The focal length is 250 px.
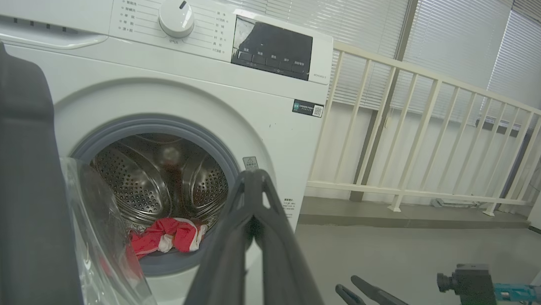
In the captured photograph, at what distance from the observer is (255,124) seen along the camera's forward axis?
450 mm

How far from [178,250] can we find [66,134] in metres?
0.327

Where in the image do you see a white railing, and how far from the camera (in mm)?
(432,138), 1718 mm

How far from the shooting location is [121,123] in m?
0.389

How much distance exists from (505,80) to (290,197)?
2291mm

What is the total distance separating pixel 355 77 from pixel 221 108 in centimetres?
128.6

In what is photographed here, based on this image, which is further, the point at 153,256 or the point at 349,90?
the point at 349,90

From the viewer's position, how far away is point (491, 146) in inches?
74.84

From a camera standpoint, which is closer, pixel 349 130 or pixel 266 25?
pixel 266 25

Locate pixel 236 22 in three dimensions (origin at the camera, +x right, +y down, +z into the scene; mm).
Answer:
(-58, -226, 406)

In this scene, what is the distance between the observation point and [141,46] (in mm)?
359

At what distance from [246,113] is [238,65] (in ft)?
0.277

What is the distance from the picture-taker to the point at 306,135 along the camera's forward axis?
490 mm

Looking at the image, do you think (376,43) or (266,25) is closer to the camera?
(266,25)

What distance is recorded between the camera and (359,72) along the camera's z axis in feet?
4.908

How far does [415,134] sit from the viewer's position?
1.684 metres

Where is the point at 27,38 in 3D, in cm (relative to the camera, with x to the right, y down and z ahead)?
(-35.7, -16.7, 30.6)

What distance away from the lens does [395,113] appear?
1611 millimetres
